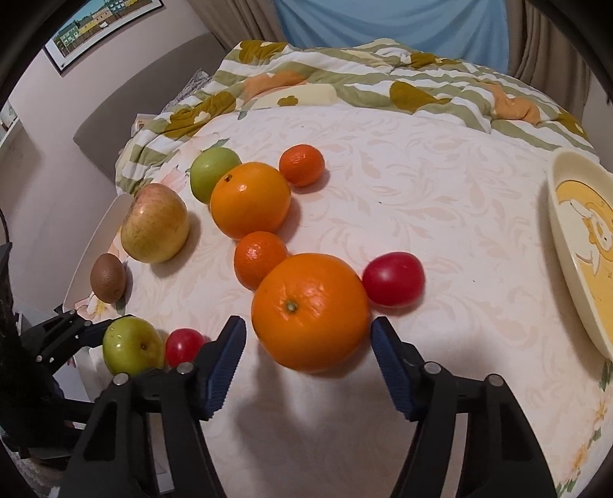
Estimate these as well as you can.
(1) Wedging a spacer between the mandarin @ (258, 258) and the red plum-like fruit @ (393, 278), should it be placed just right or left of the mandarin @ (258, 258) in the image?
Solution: right
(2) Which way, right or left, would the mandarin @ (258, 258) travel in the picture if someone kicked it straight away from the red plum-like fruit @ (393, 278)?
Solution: left
